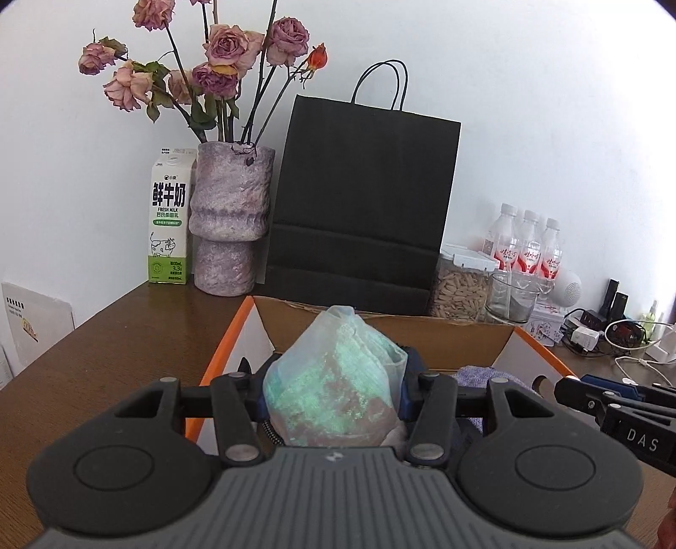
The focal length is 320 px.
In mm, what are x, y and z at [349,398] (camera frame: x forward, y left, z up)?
(99, -4, -38)

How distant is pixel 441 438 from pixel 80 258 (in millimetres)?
827

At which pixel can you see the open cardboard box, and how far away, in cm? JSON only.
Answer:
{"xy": [444, 334], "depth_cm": 35.1}

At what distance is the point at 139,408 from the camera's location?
75 millimetres

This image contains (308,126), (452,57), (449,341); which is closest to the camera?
(449,341)

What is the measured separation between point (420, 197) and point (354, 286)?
16.5 centimetres

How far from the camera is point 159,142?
0.51 metres

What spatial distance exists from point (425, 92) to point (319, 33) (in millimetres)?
227

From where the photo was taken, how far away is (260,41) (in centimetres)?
30.9

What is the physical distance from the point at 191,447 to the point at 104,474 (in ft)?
0.07

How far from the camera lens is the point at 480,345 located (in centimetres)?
36.0

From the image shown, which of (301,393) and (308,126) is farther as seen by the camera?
(308,126)

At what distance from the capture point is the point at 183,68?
1.509ft

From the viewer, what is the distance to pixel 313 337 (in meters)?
0.12

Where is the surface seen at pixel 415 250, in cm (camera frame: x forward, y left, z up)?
(45.9, -11.8, 4.8)

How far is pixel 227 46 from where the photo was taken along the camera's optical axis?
28.4 cm

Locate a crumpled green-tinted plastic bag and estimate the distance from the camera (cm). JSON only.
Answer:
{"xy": [334, 389], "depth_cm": 10.1}

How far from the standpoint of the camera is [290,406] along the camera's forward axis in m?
0.10

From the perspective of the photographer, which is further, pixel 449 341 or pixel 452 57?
pixel 452 57
